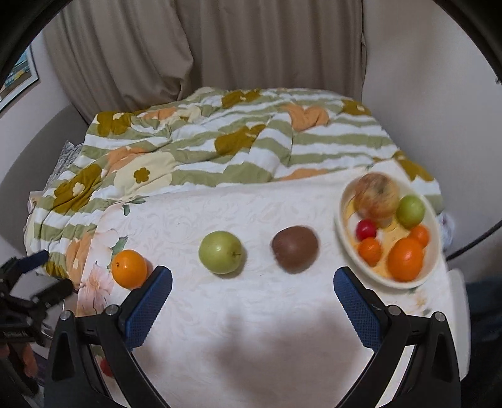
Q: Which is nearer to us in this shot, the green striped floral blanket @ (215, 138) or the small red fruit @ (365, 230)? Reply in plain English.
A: The small red fruit.
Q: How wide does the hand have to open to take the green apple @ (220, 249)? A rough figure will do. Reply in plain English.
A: 2 in or so.
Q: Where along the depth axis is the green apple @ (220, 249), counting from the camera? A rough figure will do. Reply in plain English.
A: About 9 in from the camera.
